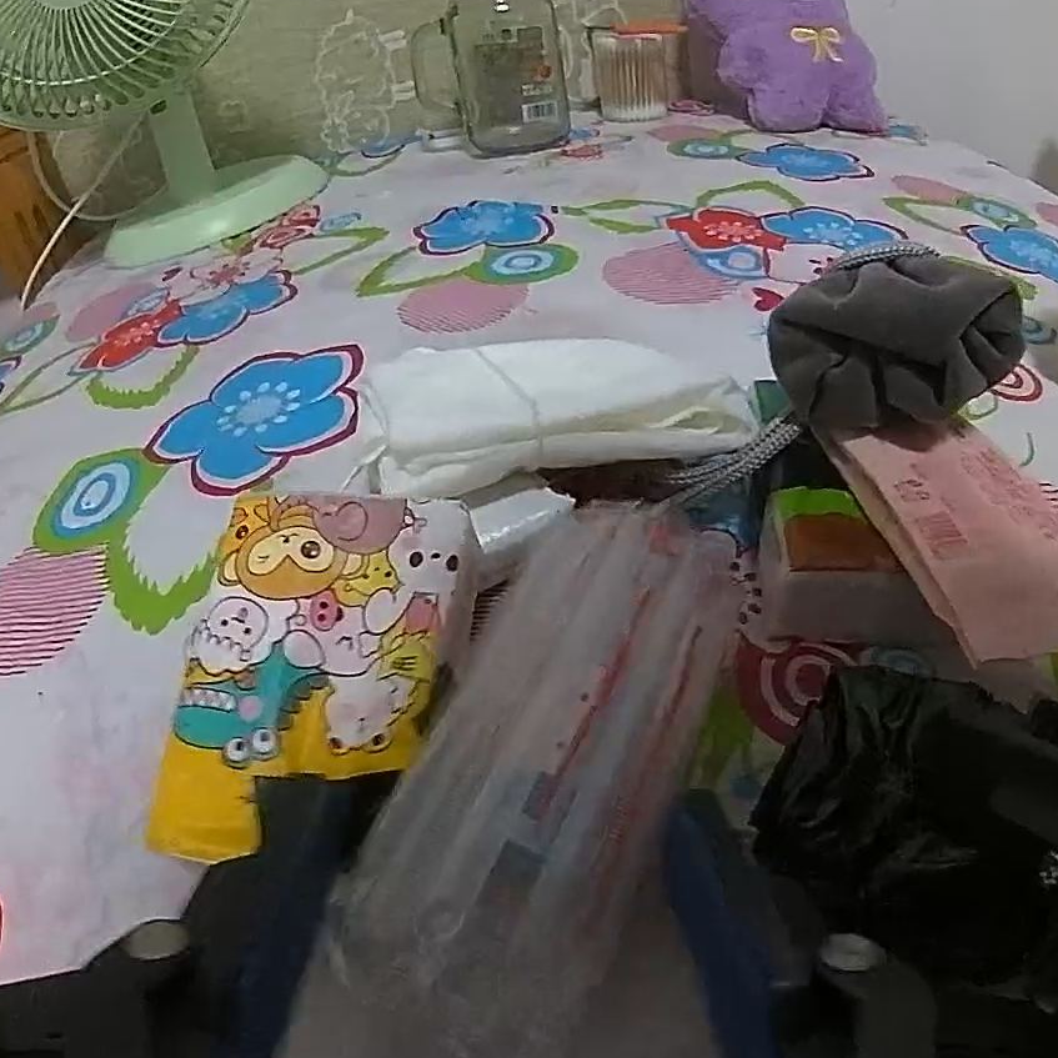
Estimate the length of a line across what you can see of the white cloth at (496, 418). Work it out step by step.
Actual size ≈ 9.1 cm
Opposite edges: (358, 428), (748, 400)
Size in the image = √((748 - 358)² + (428 - 400)²) = 391 px
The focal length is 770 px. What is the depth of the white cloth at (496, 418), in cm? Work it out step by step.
Depth = focal length × actual size / size in the image = 770 × 9.1 / 391 = 17.9 cm
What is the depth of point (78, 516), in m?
0.24
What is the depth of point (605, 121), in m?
0.52
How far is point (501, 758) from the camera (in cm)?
12.0
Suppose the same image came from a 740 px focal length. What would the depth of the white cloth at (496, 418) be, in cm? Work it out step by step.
Depth = focal length × actual size / size in the image = 740 × 9.1 / 391 = 17.2 cm
